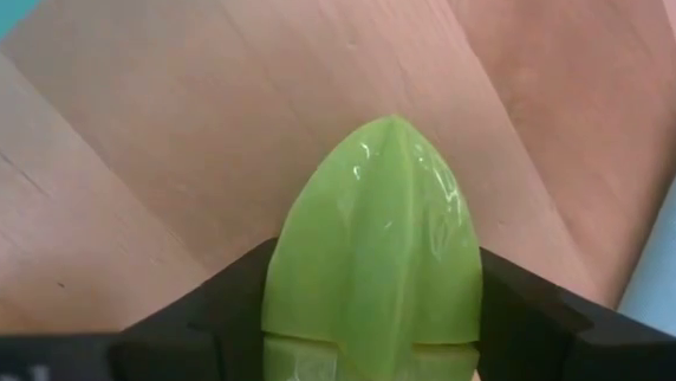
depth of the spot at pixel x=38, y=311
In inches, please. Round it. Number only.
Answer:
4
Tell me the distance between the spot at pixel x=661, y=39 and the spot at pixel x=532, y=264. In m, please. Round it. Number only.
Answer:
0.07
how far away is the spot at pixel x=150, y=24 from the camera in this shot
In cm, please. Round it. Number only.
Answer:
9
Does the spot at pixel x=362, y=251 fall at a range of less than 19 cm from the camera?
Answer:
yes
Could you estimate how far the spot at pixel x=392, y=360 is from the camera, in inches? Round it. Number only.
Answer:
3
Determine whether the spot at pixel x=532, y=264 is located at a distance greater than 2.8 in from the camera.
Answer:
yes
